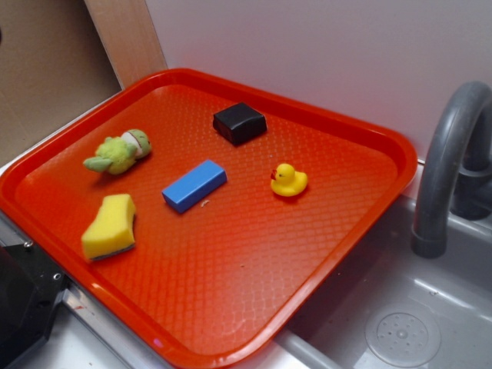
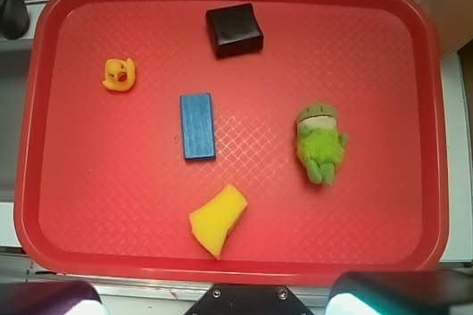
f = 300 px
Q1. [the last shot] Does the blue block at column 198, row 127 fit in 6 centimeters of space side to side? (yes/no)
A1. yes

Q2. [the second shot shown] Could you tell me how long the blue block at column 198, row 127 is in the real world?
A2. about 6 centimeters

